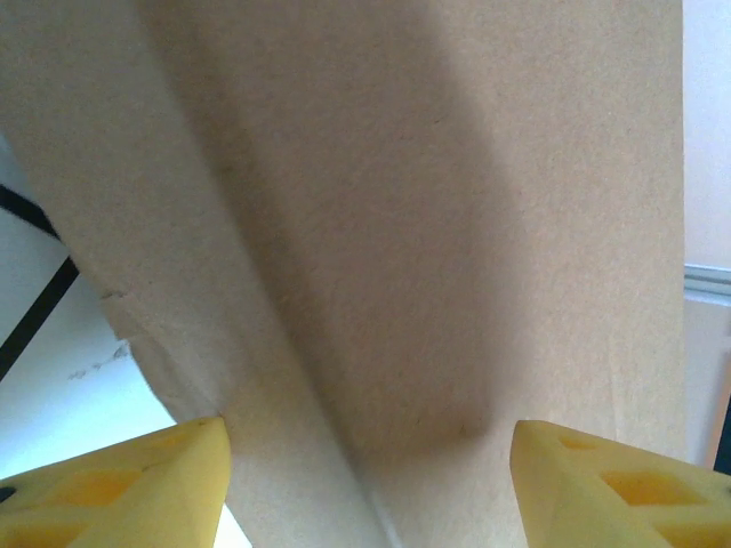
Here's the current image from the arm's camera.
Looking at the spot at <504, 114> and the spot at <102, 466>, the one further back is the spot at <504, 114>.
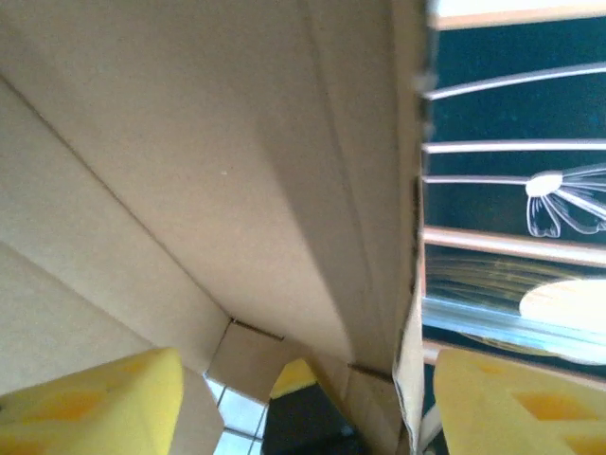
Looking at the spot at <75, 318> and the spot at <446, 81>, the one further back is the spot at <446, 81>.
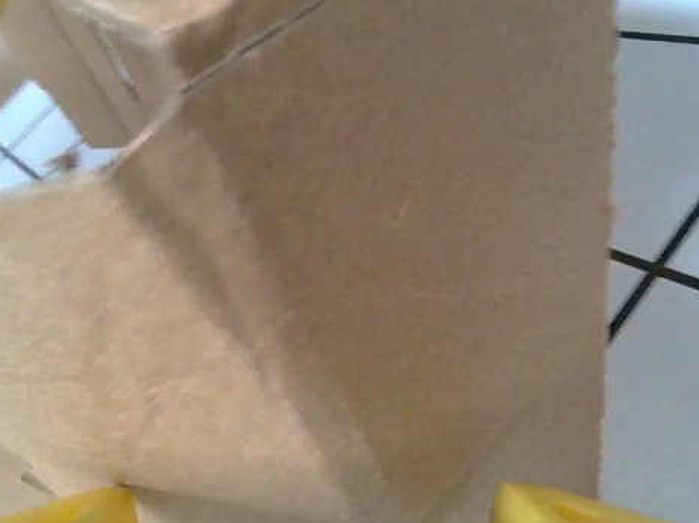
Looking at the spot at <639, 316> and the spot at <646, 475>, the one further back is the spot at <639, 316>.
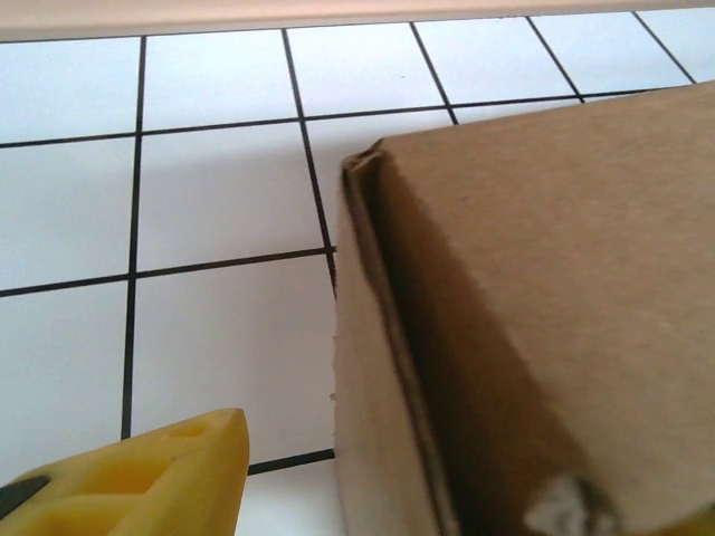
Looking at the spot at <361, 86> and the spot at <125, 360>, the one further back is the spot at <361, 86>.
